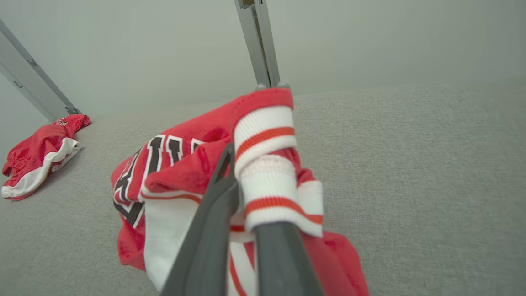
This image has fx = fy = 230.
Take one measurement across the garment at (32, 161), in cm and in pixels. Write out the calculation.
Actual size ≈ 23.5 cm
Edges: (1, 189), (84, 115)
Apparent size = √((84 − 1)² + (189 − 115)²) = 111 px
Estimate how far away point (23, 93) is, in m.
0.949
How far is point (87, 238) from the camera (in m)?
0.290
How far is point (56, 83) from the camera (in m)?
1.025
